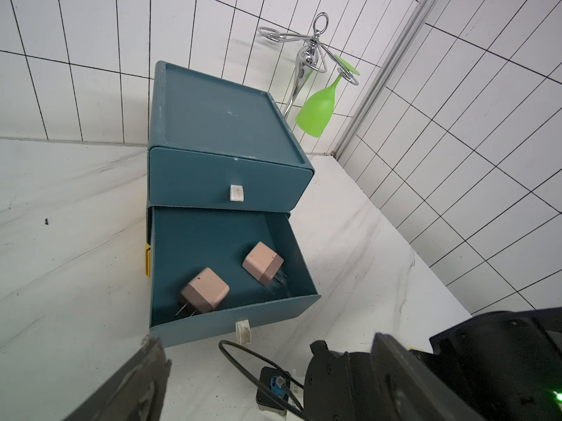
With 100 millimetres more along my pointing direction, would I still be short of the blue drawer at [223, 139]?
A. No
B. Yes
B
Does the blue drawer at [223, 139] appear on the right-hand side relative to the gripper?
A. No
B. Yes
A
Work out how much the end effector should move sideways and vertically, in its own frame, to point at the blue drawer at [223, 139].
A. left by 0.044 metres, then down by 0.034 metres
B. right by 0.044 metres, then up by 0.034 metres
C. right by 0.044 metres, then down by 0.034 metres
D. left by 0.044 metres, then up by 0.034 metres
D
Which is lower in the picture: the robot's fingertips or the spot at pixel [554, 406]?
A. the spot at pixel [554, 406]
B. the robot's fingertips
A
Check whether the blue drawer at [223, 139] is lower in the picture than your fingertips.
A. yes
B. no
B
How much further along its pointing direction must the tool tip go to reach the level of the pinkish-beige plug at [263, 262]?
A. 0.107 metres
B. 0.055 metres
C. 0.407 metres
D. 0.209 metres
D
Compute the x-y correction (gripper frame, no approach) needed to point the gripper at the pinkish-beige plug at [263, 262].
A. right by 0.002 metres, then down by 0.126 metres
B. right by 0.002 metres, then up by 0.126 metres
A
